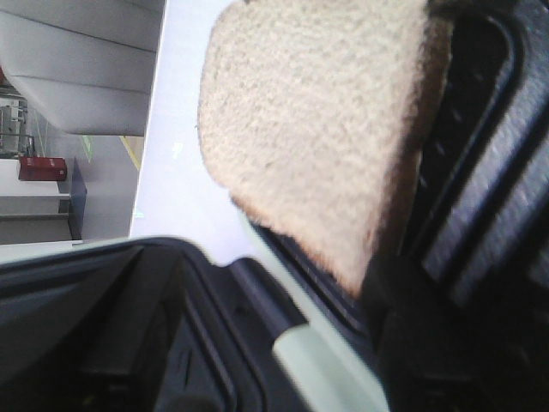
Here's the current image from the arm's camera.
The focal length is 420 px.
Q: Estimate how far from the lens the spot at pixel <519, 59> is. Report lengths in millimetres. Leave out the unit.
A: 112
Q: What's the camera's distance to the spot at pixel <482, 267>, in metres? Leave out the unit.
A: 0.122
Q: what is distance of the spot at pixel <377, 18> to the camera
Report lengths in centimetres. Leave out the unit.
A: 13.3
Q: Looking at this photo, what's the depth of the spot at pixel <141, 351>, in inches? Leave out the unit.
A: 3.1
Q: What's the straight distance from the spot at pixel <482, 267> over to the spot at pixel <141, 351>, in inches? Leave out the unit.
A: 3.8
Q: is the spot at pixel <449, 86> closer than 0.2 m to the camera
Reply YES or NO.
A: YES.
